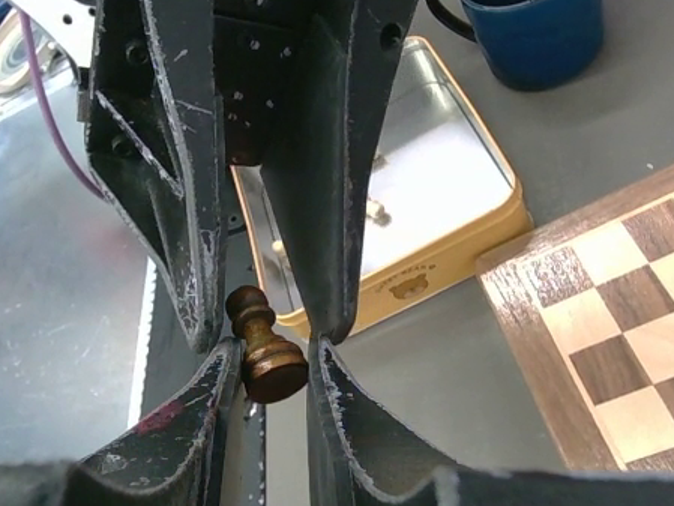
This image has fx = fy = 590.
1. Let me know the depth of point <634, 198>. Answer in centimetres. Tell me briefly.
The depth is 35.5 centimetres.
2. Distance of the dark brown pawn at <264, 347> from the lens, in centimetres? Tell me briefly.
It's roughly 12.9 centimetres from the lens.
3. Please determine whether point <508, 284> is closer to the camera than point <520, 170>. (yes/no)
yes
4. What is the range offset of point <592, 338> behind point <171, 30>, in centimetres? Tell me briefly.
Around 19.9 centimetres deeper.
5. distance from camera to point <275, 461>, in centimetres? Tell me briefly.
Point <275, 461> sits about 40.1 centimetres away.
